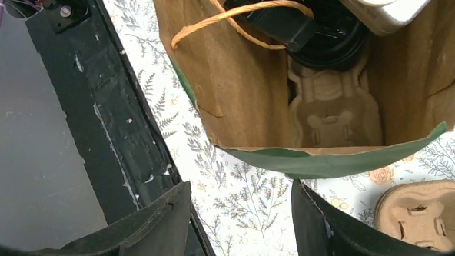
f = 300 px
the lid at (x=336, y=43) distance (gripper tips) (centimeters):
19.7
